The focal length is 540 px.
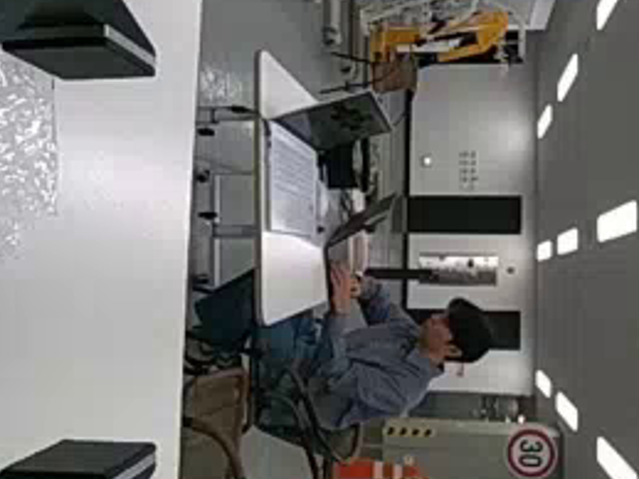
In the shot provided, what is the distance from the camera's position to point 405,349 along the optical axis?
1.880m

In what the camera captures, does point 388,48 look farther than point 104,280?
Yes

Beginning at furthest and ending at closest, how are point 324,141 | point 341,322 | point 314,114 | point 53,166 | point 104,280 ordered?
1. point 341,322
2. point 324,141
3. point 314,114
4. point 104,280
5. point 53,166

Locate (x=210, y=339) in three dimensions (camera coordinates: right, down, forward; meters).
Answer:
(-0.366, 0.348, 1.924)

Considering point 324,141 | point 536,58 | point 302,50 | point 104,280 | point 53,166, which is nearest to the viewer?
point 53,166

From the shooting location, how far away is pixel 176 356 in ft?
2.022

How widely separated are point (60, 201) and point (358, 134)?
3.560 feet

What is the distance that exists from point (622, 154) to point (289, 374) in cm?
415.7

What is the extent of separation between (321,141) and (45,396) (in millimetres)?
1111

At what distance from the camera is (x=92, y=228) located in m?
0.486

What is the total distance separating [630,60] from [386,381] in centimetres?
418.8

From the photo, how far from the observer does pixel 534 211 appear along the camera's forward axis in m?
7.350

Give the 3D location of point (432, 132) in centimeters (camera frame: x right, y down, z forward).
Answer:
(163.0, -153.7, 756.6)

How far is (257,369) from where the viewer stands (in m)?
1.894

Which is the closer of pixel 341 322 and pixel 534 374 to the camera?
pixel 341 322

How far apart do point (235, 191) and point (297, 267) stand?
4.295 feet

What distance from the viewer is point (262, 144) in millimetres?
1175

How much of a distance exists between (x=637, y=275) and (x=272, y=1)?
343.4cm

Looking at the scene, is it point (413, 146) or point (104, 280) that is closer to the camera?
point (104, 280)

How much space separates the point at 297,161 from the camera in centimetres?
137.4

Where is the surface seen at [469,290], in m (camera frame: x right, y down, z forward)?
(2.190, 0.737, 7.561)

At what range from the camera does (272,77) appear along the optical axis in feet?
4.052

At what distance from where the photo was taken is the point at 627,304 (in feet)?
13.960
